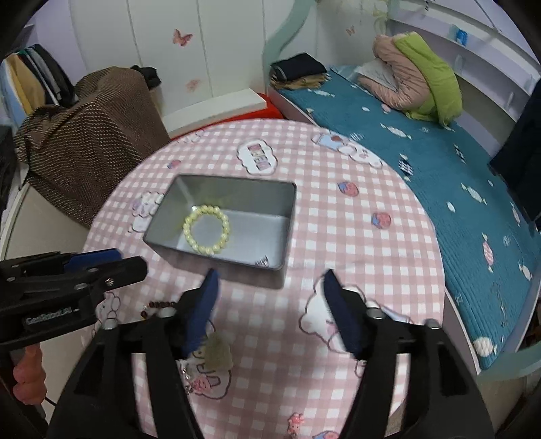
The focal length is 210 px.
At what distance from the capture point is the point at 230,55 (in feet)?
3.297

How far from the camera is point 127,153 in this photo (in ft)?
1.814

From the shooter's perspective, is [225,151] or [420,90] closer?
[225,151]

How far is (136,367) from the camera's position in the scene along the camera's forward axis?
0.162m

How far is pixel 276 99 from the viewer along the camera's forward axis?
3.910 ft

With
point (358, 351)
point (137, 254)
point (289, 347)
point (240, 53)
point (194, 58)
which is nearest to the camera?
point (358, 351)

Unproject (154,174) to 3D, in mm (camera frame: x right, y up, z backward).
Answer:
(-214, 84, -335)

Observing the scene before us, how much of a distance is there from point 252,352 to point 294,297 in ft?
0.243

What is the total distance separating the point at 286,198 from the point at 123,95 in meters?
0.772

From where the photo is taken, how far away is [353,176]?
298 millimetres

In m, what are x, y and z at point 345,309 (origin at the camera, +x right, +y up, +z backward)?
(0.033, -0.039, -0.081)

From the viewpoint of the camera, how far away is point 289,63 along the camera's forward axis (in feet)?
3.371

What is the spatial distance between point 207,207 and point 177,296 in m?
0.123

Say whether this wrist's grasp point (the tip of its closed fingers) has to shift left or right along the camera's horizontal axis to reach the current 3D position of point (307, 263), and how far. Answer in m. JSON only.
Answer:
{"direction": "right", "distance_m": 0.041}

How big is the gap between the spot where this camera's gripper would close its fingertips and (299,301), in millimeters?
96

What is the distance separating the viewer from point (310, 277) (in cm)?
22.1

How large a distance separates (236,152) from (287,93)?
0.986 m

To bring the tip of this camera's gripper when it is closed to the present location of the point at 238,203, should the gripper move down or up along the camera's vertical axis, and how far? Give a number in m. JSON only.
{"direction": "up", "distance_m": 0.057}

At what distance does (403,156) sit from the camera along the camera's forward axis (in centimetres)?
73.3

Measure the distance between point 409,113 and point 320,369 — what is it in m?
1.346

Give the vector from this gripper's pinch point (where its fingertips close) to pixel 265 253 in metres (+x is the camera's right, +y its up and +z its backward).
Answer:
(-0.006, -0.003, -0.109)

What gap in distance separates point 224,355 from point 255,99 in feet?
4.169

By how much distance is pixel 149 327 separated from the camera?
2.55 inches

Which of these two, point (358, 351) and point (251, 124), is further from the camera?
point (251, 124)

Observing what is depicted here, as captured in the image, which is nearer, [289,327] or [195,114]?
[289,327]

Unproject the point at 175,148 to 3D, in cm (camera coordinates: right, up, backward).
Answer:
(-19.0, 14.3, -37.1)

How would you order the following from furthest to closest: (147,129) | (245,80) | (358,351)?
(245,80)
(147,129)
(358,351)
